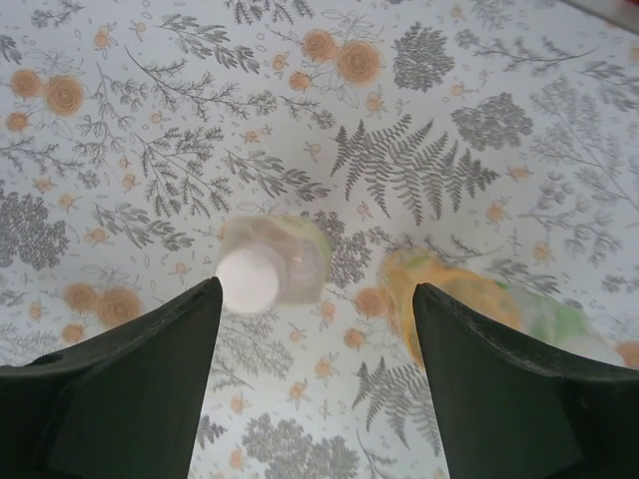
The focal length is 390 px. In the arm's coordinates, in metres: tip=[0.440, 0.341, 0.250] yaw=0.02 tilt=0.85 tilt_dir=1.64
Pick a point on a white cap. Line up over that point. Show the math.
White cap: at (252, 273)
Spot straight below the gripper: (333, 254)
Gap right in the picture ≈ -0.030 m
Gap up in the picture ≈ 0.003 m
Picture right, in the arm's axes = (cos(yaw), sin(yaw)) = (cos(0.02), sin(0.02)) = (1.000, 0.020)
Picture up, in the arm's axes = (-sin(yaw), cos(yaw)) = (-0.020, 1.000)
Move = gap right × picture right + gap up × picture up = -0.030 × (1.000, 0.020) + 0.003 × (-0.020, 1.000) = (-0.030, 0.002) m
Target = tip + move = (0.440, 0.341) + (-0.030, 0.002) = (0.410, 0.343) m
Distance to move = √((-0.030)² + 0.002²) = 0.030 m
Lined up to begin with (within 0.02 m)? 0.030 ≥ 0.02, so no
